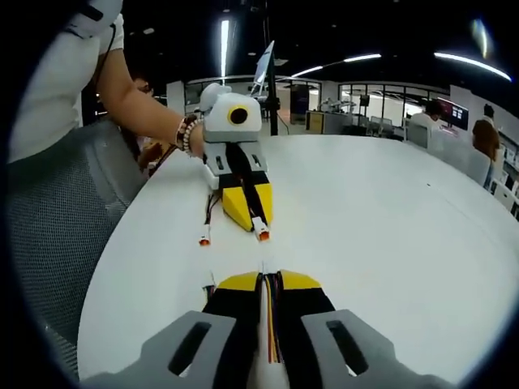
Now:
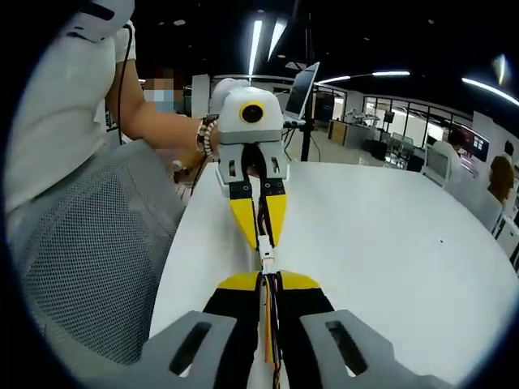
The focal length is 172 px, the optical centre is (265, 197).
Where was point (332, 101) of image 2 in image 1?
[307, 93]
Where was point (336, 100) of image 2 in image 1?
[311, 91]
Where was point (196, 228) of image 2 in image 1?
[152, 191]
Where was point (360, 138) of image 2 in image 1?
[338, 125]
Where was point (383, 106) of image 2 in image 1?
[358, 92]
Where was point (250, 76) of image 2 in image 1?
[224, 78]
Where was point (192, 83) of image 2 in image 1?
[167, 92]
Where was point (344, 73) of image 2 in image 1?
[316, 64]
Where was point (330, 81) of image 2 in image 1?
[303, 73]
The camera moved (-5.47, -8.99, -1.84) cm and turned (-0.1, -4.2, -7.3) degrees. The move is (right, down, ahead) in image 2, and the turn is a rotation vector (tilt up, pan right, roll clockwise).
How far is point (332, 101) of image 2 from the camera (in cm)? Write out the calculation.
In image 1: (307, 93)
Lens distortion: too large to triangulate
Depth by eye ≈ 515.6 cm
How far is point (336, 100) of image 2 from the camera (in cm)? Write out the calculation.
In image 1: (311, 91)
Lens distortion: too large to triangulate
Depth by eye ≈ 539.5 cm
